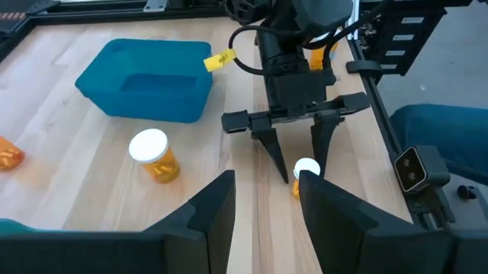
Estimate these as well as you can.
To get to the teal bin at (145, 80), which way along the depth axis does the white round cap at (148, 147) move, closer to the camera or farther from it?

Farther

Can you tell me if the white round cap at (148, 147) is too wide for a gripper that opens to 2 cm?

Yes

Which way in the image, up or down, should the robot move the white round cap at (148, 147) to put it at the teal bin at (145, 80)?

Up

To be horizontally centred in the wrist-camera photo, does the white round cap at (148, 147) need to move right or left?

Right

